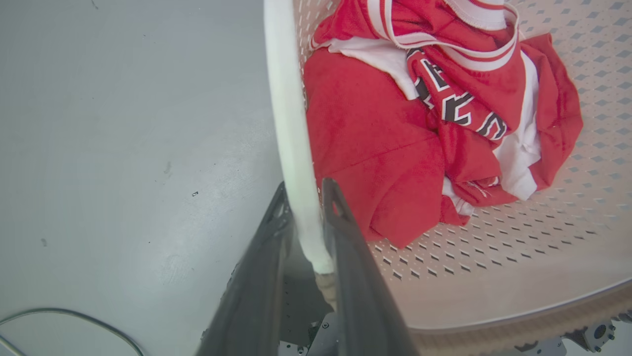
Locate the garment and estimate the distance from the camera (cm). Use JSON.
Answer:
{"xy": [385, 149], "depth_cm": 23.4}

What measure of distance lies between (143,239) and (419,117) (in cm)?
44.6

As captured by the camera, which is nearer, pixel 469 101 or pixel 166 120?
pixel 469 101

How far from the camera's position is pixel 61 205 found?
0.384 meters

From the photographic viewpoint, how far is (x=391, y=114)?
0.241 metres

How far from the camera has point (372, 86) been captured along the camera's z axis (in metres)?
0.243

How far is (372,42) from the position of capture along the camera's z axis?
23.7 cm

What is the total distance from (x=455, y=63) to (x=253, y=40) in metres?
0.299

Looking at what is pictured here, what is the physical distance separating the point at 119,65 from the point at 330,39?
34.5cm

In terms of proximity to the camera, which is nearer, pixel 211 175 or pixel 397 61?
pixel 397 61

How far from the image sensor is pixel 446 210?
0.237m

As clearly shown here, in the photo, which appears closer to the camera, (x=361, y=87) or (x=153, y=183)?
(x=361, y=87)

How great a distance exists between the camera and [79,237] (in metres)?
0.388

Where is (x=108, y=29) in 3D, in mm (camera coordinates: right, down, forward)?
(-320, -219, 358)

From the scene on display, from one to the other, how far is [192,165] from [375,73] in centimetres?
31.2

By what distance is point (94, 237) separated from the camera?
0.389m

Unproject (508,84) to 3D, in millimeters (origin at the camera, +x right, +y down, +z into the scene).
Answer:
(169, -76, 209)

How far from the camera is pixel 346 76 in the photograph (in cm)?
24.2
